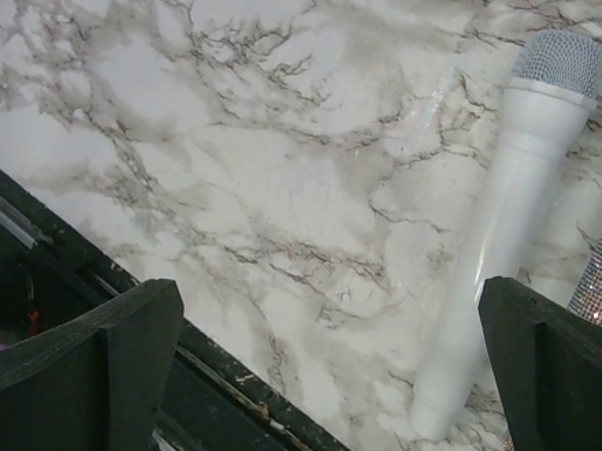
Input: Work out how far the surface at [231, 58] is from the camera's viewpoint. [millimeters]
Output: Approx. 402 millimetres
Input: Figure out whether the surface at [461, 350] or the surface at [262, 157] is nearer the camera.
Output: The surface at [461, 350]
Input: closer one? the surface at [547, 18] / the surface at [201, 176]
Output: The surface at [547, 18]
Input: Find the depth of the surface at [204, 6]. [millimeters]
Output: Approx. 415 millimetres
Input: Check whether the distance from the camera to the surface at [300, 340] is below 200 millimetres. Answer yes or no.
Output: No
